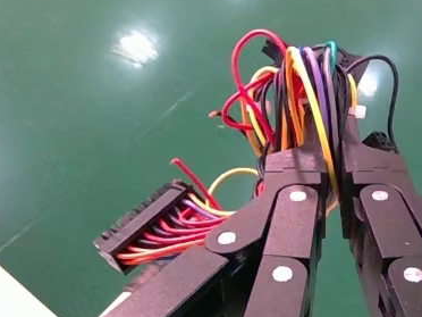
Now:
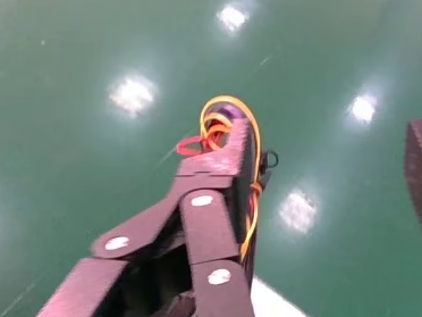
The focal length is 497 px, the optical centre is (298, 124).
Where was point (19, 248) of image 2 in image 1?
[16, 188]
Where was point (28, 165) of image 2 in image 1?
[29, 107]
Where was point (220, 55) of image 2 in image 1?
[228, 12]
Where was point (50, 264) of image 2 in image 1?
[46, 206]
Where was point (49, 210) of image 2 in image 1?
[48, 154]
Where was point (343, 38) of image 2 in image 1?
[354, 6]
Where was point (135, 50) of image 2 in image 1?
[144, 0]
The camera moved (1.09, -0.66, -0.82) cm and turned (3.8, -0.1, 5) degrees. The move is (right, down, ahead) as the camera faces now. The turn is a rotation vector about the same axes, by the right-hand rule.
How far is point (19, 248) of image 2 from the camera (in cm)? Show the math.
In image 1: (16, 188)
Lens distortion: small
Without the rotation = (16, 188) rotated by (-3.8, 0.1, -5) degrees = (22, 246)
Disparity in x = 22 - 19 = 3 px, too small to triangulate
Depth: about 116.2 cm
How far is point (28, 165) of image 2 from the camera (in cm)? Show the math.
In image 1: (29, 107)
Lens distortion: small
Without the rotation = (29, 107) rotated by (-3.8, 0.1, -5) degrees = (31, 163)
Disparity in x = 31 - 28 = 3 px, too small to triangulate
Depth: about 129.7 cm
